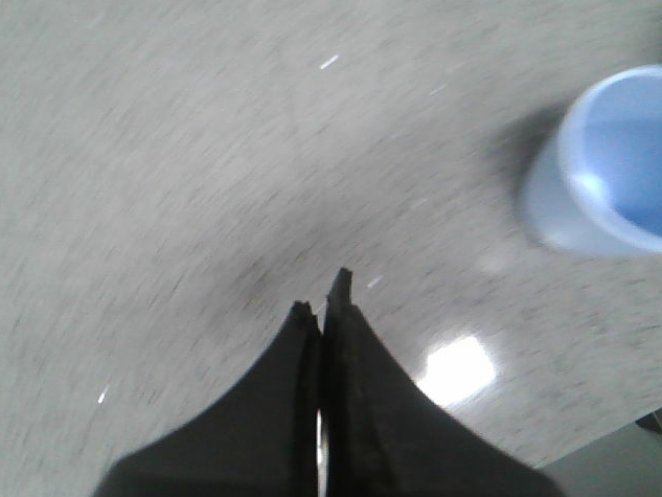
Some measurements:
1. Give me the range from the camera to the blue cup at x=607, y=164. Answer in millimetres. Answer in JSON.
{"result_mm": 294}
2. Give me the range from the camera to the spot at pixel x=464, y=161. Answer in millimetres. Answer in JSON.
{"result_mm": 319}
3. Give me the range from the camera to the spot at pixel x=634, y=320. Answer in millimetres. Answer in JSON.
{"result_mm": 301}
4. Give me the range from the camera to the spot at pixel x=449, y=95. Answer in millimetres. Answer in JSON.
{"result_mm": 326}
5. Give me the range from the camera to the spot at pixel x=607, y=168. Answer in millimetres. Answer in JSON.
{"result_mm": 297}
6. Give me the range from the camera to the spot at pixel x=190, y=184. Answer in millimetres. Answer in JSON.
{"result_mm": 326}
